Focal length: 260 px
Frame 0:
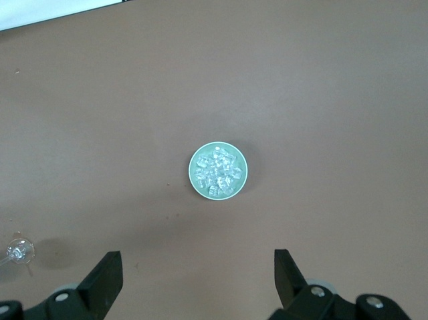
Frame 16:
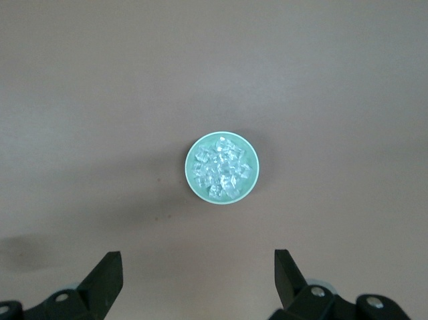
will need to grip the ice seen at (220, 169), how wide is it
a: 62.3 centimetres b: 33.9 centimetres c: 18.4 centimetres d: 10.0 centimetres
d
